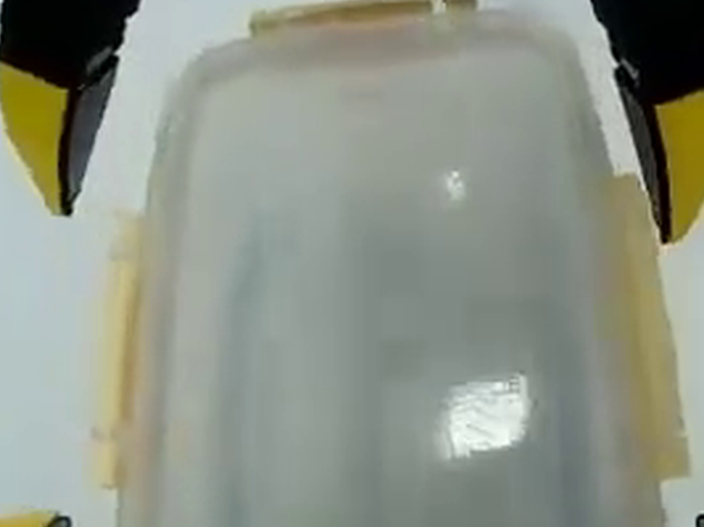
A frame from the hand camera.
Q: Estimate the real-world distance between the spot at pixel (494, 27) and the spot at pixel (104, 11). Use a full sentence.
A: From the spot at pixel (494, 27) to the spot at pixel (104, 11) it is 16.6cm.
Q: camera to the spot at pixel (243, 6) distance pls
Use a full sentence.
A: The range from the camera to the spot at pixel (243, 6) is 25.3cm.
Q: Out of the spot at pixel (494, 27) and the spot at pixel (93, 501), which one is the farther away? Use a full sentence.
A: Measured from the camera, the farther of the spot at pixel (494, 27) and the spot at pixel (93, 501) is the spot at pixel (494, 27).
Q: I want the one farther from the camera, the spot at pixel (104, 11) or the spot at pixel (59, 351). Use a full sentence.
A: Checking the spot at pixel (104, 11) against the spot at pixel (59, 351), the farther from the camera turns out to be the spot at pixel (59, 351).
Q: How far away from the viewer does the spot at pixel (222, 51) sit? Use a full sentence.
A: Measured from the camera, the spot at pixel (222, 51) is 24.1cm away.
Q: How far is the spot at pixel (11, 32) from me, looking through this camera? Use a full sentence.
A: From the viewpoint of this photo, the spot at pixel (11, 32) is 10.5cm away.
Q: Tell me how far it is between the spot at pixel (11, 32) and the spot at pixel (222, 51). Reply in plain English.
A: Straight-line distance, the spot at pixel (11, 32) to the spot at pixel (222, 51): 14.5cm.
